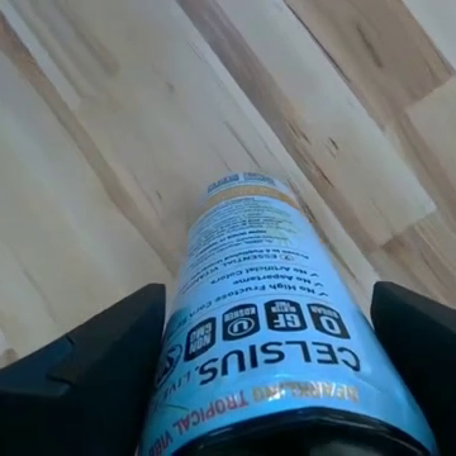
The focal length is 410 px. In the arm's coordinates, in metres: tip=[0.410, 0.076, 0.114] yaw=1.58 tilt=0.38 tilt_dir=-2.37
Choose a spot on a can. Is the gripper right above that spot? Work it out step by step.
Can: pixel (280, 384)
Spot straight below the gripper: (274, 298)
Offset right in the picture ≈ 0.008 m
Offset up in the picture ≈ -0.002 m
Picture right, in the arm's axes = (cos(yaw), sin(yaw)) = (cos(1.58), sin(1.58)) = (-0.009, 1.000)
Picture up, in the arm's axes = (-sin(yaw), cos(yaw)) = (-1.000, -0.009)
Move = offset right × picture right + offset up × picture up = 0.008 × (-0.009, 1.000) + (-0.002) × (-1.000, -0.009) = (0.002, 0.008) m
Target = tip + move = (0.410, 0.076) + (0.002, 0.008) = (0.412, 0.084) m
Distance to move = √(0.002² + 0.008²) = 0.008 m
Lined up (within 0.02 m)? 0.008 < 0.02, so yes
